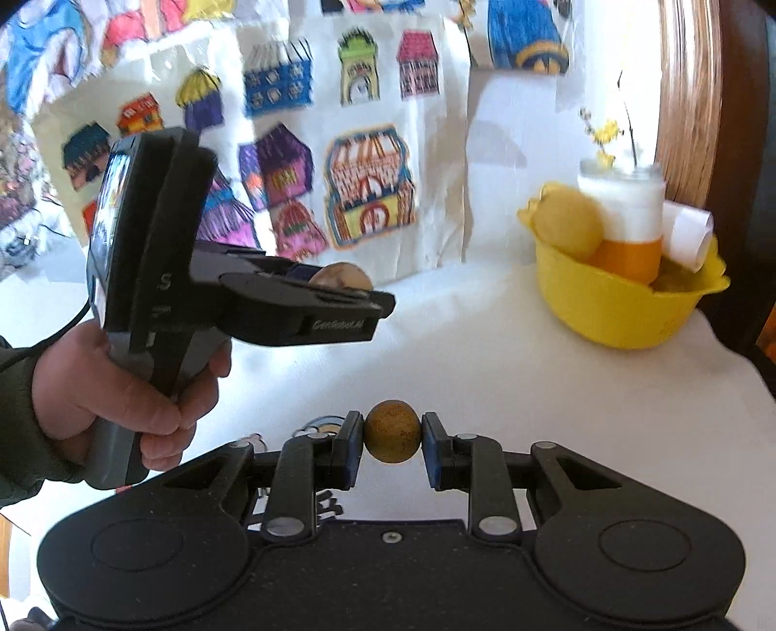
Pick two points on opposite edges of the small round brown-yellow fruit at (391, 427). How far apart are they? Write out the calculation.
True span ≈ 2.4 cm
Opposite edges: (390, 463), (393, 400)
Span in the image = √((393 - 390)² + (463 - 400)²) = 63 px
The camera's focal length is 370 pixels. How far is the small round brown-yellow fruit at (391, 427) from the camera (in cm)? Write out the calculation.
Depth = focal length × true span / span in the image = 370 × 2.4 / 63 = 14.1 cm
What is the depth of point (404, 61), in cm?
23.7
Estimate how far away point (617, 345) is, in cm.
28.4
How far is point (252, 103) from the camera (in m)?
0.220
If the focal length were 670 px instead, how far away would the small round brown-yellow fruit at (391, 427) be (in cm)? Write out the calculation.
Depth = focal length × true span / span in the image = 670 × 2.4 / 63 = 25.5 cm
